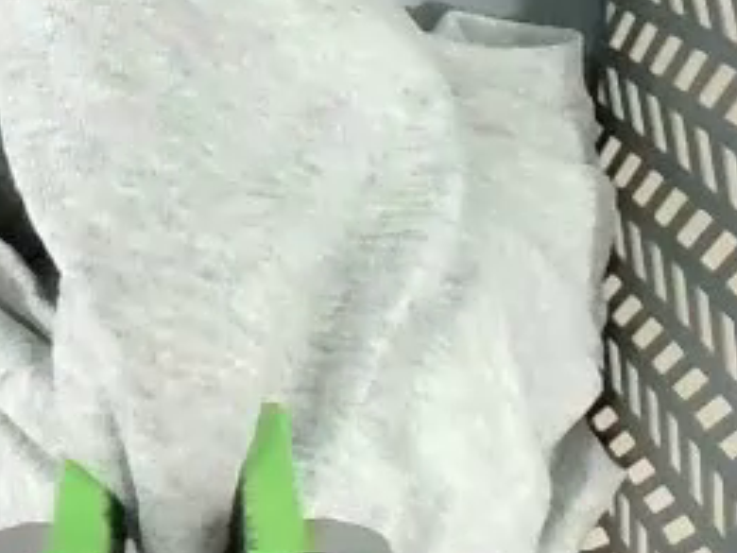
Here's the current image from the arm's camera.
### how far apart the spot at pixel column 114, row 483 and the spot at pixel column 701, row 265
Answer in cm.
16.0

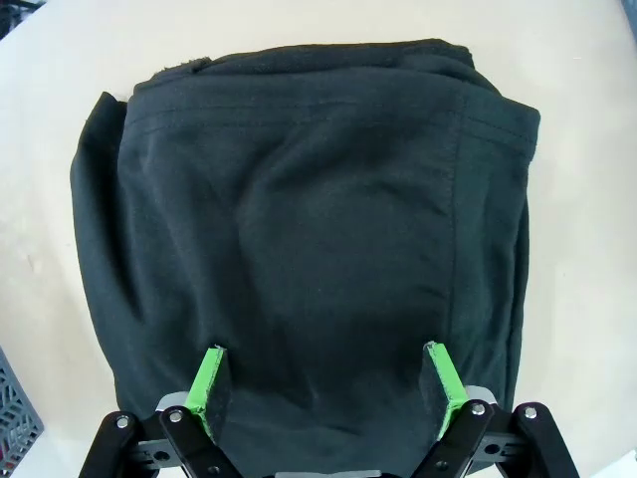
### how far apart the spot at pixel column 542, row 52 and the spot at pixel column 555, row 330
Answer in cm.
19.2

